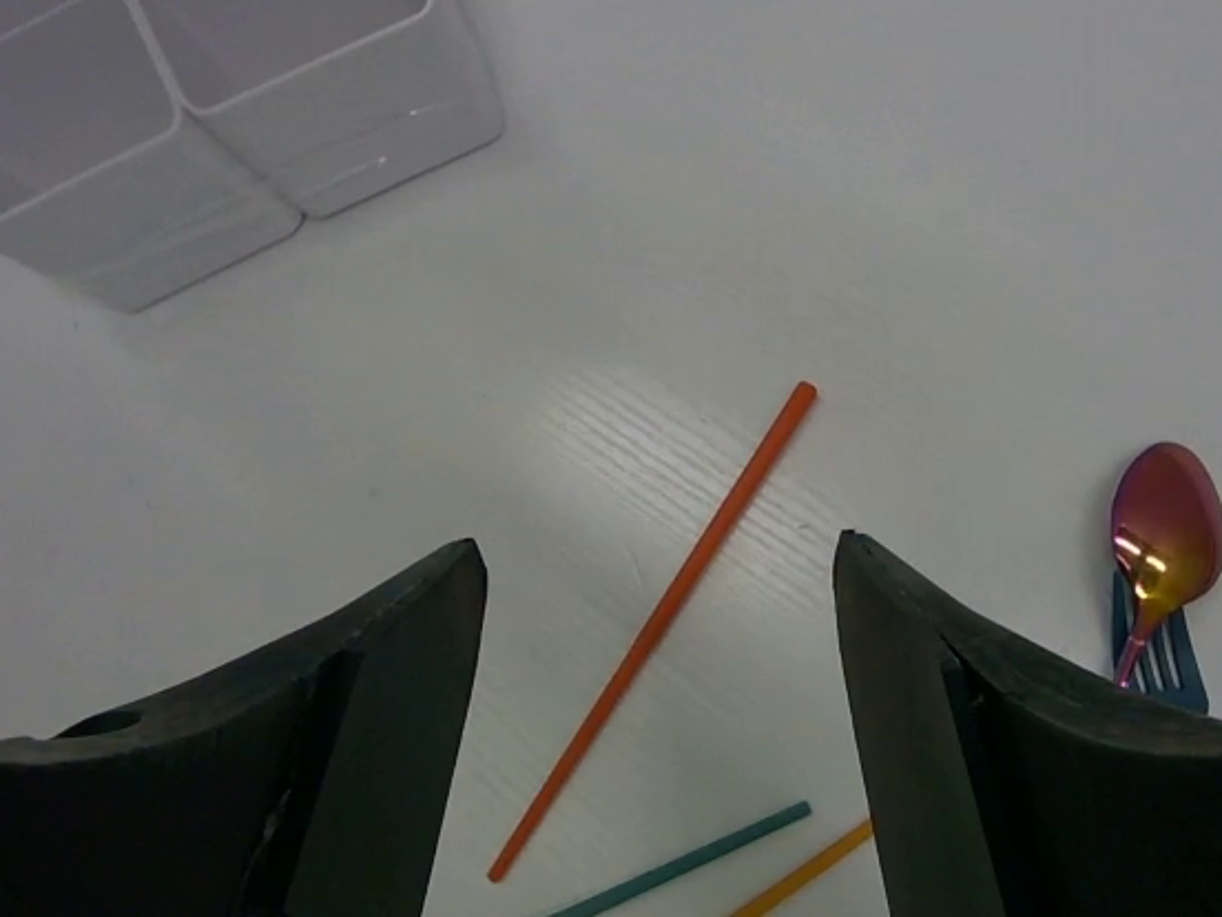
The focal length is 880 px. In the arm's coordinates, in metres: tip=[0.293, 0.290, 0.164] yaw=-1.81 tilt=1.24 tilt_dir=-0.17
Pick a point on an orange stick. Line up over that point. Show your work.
Orange stick: pixel (773, 900)
Going straight down, the gripper lands at: (756, 658)
Offset right in the picture ≈ 0.003 m
Offset up in the picture ≈ -0.070 m
Picture right, in the arm's axes = (cos(yaw), sin(yaw)) = (cos(-1.81), sin(-1.81)) = (-0.237, -0.972)
Picture up, in the arm's axes = (-sin(yaw), cos(yaw)) = (0.972, -0.237)
Move = offset right × picture right + offset up × picture up = 0.003 × (-0.237, -0.972) + (-0.070) × (0.972, -0.237) = (-0.069, 0.014) m
Goal = tip + move = (0.293, 0.290) + (-0.069, 0.014) = (0.224, 0.304) m
Length of the move = √((-0.069)² + 0.014²) = 0.070 m
Lined up before moving (within 0.02 m)? 0.070 ≥ 0.02, so no
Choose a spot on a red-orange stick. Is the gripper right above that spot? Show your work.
Red-orange stick: pixel (651, 627)
Going straight down, the gripper lands at: (756, 658)
Offset right in the picture ≈ -0.033 m
Offset up in the picture ≈ 0.009 m
Picture right, in the arm's axes = (cos(yaw), sin(yaw)) = (cos(-1.81), sin(-1.81)) = (-0.237, -0.972)
Picture up, in the arm's axes = (-sin(yaw), cos(yaw)) = (0.972, -0.237)
Move = offset right × picture right + offset up × picture up = -0.033 × (-0.237, -0.972) + 0.009 × (0.972, -0.237) = (0.017, 0.030) m
Goal = tip + move = (0.293, 0.290) + (0.017, 0.030) = (0.310, 0.320) m
Length of the move = √(0.017² + 0.030²) = 0.034 m
Lined up (within 0.02 m)? 0.034 ≥ 0.02, so no
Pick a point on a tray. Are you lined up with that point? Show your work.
Tray: pixel (375, 118)
Going straight down, the gripper lands at: (756, 658)
Offset right in the picture ≈ -0.127 m
Offset up in the picture ≈ 0.190 m
Picture right, in the arm's axes = (cos(yaw), sin(yaw)) = (cos(-1.81), sin(-1.81)) = (-0.237, -0.972)
Picture up, in the arm's axes = (-sin(yaw), cos(yaw)) = (0.972, -0.237)
Move = offset right × picture right + offset up × picture up = -0.127 × (-0.237, -0.972) + 0.190 × (0.972, -0.237) = (0.215, 0.078) m
Goal = tip + move = (0.293, 0.290) + (0.215, 0.078) = (0.508, 0.368) m
Length of the move = √(0.215² + 0.078²) = 0.229 m
Lined up (within 0.02 m)? 0.229 ≥ 0.02, so no
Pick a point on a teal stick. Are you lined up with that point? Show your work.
Teal stick: pixel (627, 891)
Going straight down, the gripper lands at: (756, 658)
Offset right in the picture ≈ -0.042 m
Offset up in the picture ≈ -0.068 m
Picture right, in the arm's axes = (cos(yaw), sin(yaw)) = (cos(-1.81), sin(-1.81)) = (-0.237, -0.972)
Picture up, in the arm's axes = (-sin(yaw), cos(yaw)) = (0.972, -0.237)
Move = offset right × picture right + offset up × picture up = -0.042 × (-0.237, -0.972) + (-0.068) × (0.972, -0.237) = (-0.056, 0.057) m
Goal = tip + move = (0.293, 0.290) + (-0.056, 0.057) = (0.237, 0.347) m
Length of the move = √((-0.056)² + 0.057²) = 0.080 m
Lined up (within 0.02 m)? 0.080 ≥ 0.02, so no
